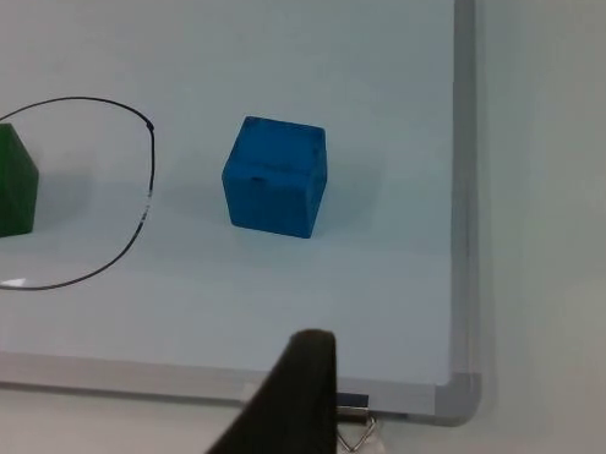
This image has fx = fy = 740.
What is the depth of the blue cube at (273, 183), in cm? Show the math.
Actual size ≈ 6.8 cm
Edges: (265, 231), (284, 122)
Size in the image = √((284 - 265)² + (231 - 122)²) = 111 px
Depth = focal length · actual size / size in the image = 740 · 6.8 / 111 = 45.3 cm
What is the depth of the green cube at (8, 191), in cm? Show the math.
Actual size ≈ 6.7 cm
Edges: (8, 124), (8, 235)
Size in the image = 235 - 124 = 111 px
Depth = focal length · actual size / size in the image = 740 · 6.7 / 111 = 44.7 cm
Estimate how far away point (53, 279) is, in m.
0.442
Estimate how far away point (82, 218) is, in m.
0.471
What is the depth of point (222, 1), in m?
0.613
